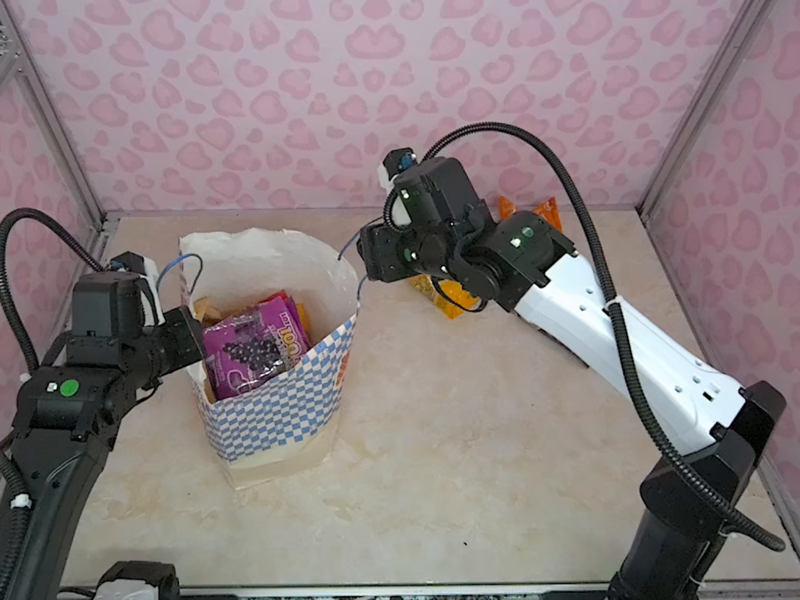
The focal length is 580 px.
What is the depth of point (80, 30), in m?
0.946
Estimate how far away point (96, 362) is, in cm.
53.7
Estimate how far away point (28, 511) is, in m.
0.429
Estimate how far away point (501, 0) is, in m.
0.935
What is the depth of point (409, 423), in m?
0.935
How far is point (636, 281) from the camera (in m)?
1.132
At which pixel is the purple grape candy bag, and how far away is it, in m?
(240, 352), 0.796 m
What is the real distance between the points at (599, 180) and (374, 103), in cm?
51.5
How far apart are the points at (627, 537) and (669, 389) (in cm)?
50.1
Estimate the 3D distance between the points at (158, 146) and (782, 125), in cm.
107.5
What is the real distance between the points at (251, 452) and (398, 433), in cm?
25.5
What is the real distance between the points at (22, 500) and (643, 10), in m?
1.062
